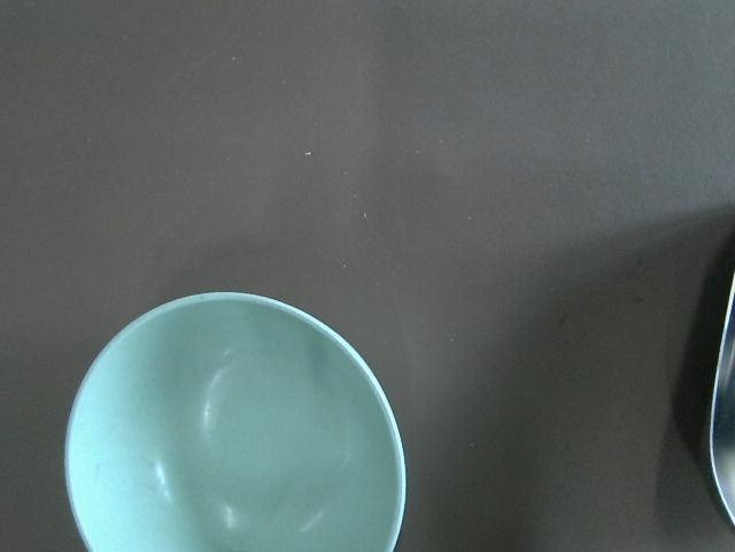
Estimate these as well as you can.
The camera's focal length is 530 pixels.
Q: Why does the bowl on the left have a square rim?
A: The rim of that bowl is actually round, not square.
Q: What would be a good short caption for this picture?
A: Empty bowl on a dark surface
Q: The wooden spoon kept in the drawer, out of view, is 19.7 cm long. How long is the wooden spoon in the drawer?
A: 19.7 cm
Q: How far does the spot at pixel [26, 191] lie from the point of view of this shot? Reply in plain English.
A: Estimated at 27.1 cm.
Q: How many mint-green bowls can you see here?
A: Just one
Q: What's the length of the vector from the pale mint-green bowl located at [229, 427] to the spot at pixel [100, 148]? Reply in plain English.
A: Roughly 15.2 cm.
